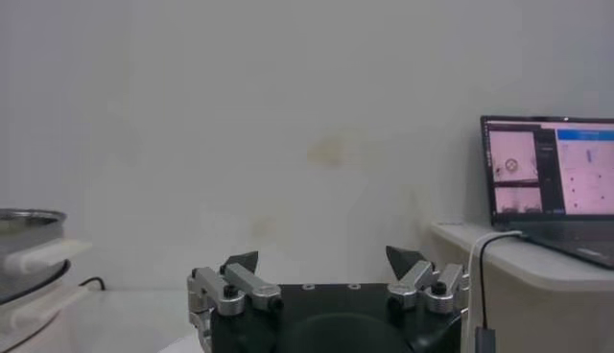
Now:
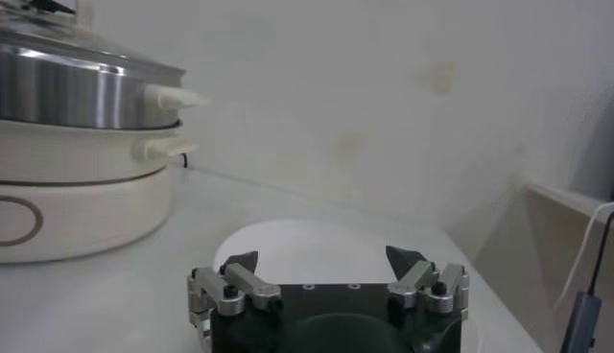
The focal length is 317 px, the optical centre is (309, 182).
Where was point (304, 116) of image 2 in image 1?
[213, 214]
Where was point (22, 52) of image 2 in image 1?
out of view
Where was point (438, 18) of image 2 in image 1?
[312, 107]
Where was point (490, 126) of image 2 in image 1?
[382, 186]
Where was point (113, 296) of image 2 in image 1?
out of view
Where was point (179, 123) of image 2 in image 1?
[67, 266]
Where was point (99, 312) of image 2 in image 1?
out of view
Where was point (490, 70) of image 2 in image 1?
[367, 140]
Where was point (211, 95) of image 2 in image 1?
[118, 213]
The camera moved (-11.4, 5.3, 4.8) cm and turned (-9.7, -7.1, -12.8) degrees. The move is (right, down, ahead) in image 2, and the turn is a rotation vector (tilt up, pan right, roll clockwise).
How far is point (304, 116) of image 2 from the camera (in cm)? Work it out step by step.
In image 1: (213, 214)
Lens distortion: small
Corrected for the turn = (213, 214) rotated by (9.7, 7.1, 12.8) degrees = (256, 143)
Shift in x = 256 - 304 = -48 px
Pixels from centre = 256 - 309 = -53 px
Depth = (focal length * move right - pixels from centre * move ahead) / shift = (317 * (-11.4) - (-53) * 4.8) / (-48) = (-3613.8 - (-254.4)) / (-48) = -3359.4 / (-48) = 70.0 cm
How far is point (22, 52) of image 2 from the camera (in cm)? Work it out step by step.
In image 1: out of view, so can't triangulate
Depth by eye ≈ 26.0 cm
